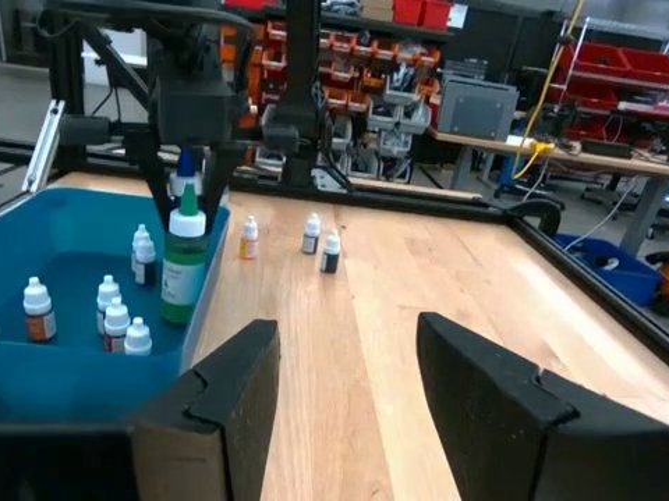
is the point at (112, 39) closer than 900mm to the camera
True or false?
true
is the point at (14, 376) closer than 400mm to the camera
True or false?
true
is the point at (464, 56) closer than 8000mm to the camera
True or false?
true
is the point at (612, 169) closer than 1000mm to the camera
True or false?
false
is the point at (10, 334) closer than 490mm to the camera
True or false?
true
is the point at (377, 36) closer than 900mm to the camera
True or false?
false
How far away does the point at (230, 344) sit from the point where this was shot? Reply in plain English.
Close to 84mm.
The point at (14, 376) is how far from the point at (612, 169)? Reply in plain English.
My estimate is 2746mm.
